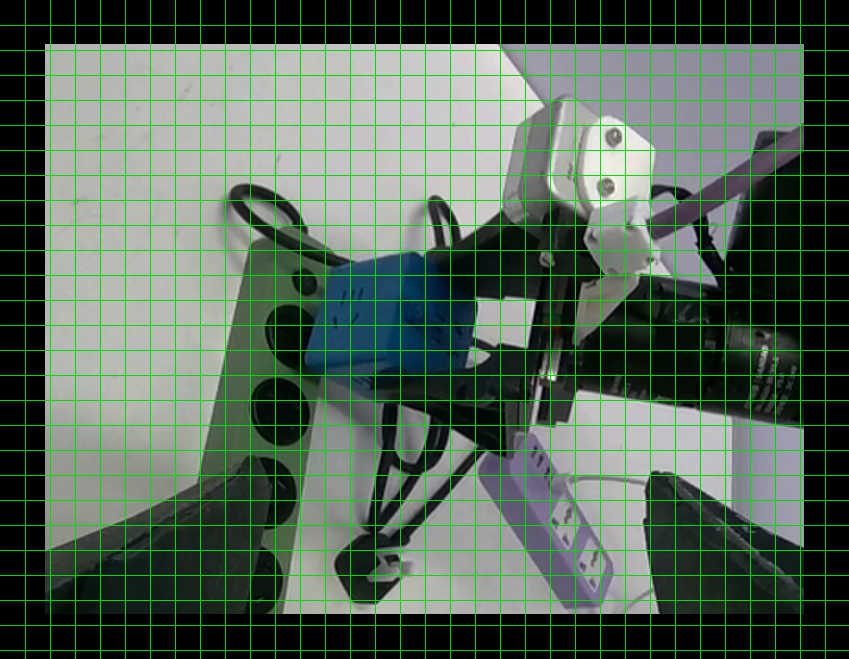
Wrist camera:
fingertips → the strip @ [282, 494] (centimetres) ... 24
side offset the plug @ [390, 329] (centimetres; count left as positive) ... 4
